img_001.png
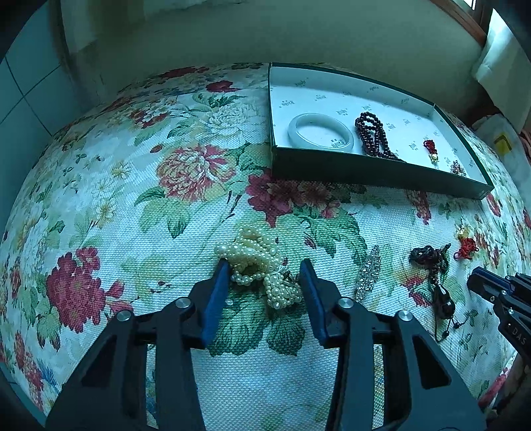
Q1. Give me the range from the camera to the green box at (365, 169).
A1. 152 mm

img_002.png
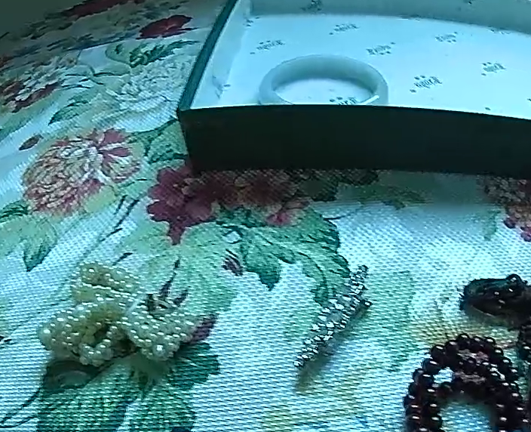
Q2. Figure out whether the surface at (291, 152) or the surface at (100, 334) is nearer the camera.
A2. the surface at (100, 334)

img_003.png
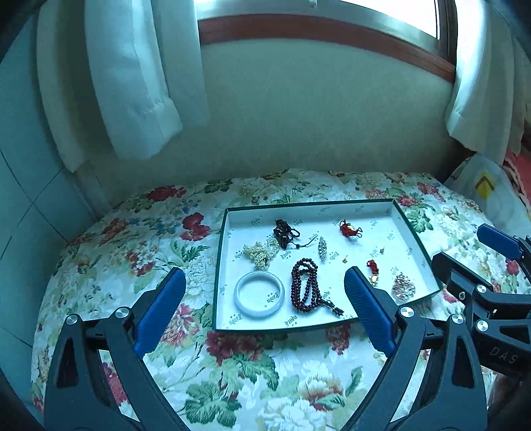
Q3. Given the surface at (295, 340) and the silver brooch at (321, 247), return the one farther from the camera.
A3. the silver brooch at (321, 247)

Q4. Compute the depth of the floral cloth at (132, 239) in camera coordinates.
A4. 366 mm

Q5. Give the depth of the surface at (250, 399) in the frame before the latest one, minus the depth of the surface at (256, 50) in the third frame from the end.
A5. -243 mm

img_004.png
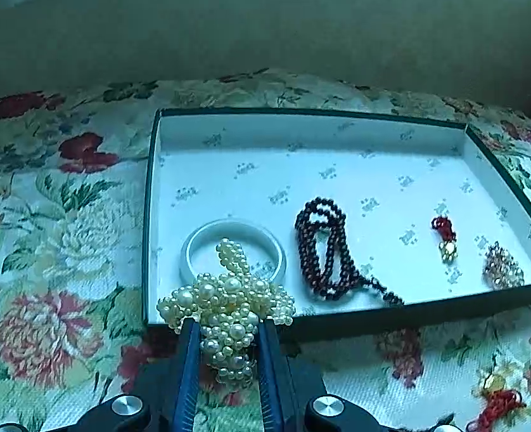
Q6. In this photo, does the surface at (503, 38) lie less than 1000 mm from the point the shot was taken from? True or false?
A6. true

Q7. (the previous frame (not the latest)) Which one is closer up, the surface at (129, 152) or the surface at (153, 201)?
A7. the surface at (129, 152)

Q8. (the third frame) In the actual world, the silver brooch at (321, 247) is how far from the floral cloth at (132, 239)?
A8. 373 mm

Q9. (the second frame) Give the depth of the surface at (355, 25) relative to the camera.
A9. 328 mm

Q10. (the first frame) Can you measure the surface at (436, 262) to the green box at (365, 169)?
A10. 104 mm

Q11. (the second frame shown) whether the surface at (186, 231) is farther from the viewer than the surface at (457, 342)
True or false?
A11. true

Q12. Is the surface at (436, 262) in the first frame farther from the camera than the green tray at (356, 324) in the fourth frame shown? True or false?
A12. false

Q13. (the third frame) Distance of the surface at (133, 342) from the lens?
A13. 56 mm

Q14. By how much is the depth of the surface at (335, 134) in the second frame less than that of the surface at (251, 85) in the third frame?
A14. 222 mm

